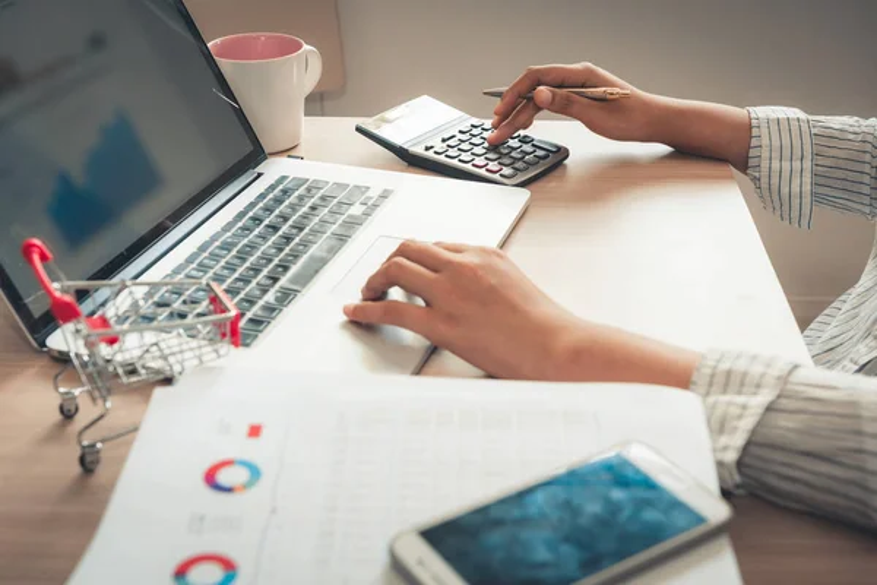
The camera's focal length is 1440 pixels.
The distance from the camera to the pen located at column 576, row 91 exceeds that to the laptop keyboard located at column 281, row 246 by 7.8 inches.
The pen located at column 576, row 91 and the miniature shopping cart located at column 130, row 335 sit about 19.6 inches from each other.
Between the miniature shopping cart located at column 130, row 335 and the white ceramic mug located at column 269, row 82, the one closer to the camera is the miniature shopping cart.
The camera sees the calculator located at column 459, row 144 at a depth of 48.7 inches.
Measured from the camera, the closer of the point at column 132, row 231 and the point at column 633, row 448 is the point at column 633, row 448.
